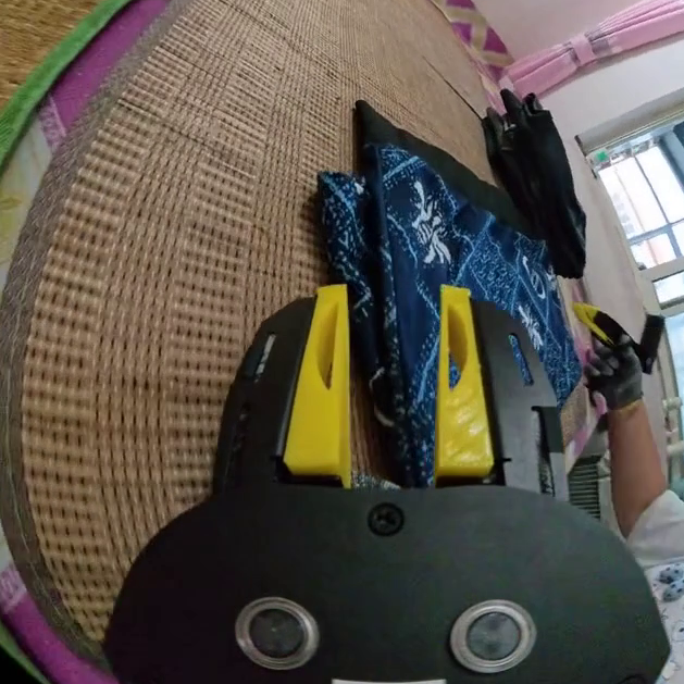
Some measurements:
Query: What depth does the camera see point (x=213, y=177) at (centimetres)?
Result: 14.0
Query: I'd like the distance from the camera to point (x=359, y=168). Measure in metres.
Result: 0.222
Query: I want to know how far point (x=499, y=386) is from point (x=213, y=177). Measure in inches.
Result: 6.3
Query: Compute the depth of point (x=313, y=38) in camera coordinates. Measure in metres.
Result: 0.206
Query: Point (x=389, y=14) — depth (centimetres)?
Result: 38.0
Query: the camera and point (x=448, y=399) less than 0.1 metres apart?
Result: yes
